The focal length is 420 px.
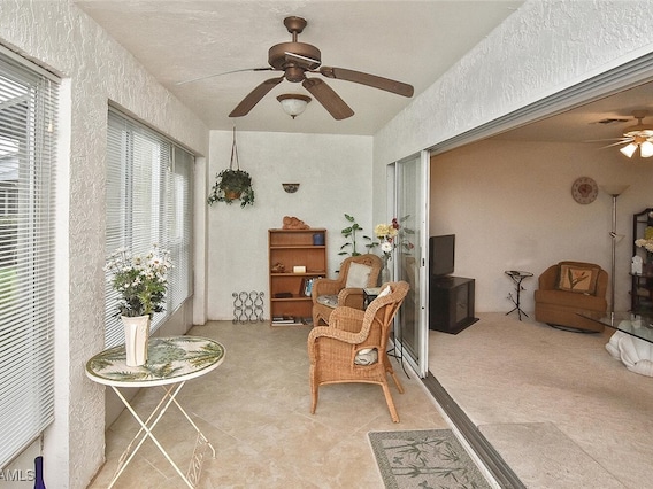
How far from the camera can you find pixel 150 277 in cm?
220

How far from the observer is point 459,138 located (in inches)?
119

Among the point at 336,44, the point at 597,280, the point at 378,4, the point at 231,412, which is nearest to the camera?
the point at 378,4

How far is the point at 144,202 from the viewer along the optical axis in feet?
11.4

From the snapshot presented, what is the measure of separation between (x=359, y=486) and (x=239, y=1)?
104 inches

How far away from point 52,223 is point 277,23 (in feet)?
5.27

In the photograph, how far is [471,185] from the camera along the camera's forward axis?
6.10 metres

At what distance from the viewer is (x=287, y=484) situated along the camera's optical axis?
2.27m

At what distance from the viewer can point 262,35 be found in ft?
8.23

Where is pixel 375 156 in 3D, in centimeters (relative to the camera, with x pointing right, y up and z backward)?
(66, 118, -560)

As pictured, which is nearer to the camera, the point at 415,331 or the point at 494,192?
the point at 415,331

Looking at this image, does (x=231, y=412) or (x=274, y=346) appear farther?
(x=274, y=346)

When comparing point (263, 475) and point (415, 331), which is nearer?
point (263, 475)

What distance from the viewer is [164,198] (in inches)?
157

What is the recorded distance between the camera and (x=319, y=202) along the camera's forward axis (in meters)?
5.73

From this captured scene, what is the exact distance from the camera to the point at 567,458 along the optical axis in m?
2.52

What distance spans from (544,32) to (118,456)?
3.27m

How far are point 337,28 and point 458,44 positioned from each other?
0.79m

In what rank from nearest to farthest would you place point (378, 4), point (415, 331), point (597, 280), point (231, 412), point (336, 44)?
point (378, 4)
point (336, 44)
point (231, 412)
point (415, 331)
point (597, 280)

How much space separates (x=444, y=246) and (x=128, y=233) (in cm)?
388

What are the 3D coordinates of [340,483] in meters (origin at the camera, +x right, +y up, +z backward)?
(0.08, -1.31, -2.28)

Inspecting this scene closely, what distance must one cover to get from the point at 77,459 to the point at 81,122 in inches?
69.4

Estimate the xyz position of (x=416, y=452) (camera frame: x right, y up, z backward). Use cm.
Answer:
(56, -129, -258)
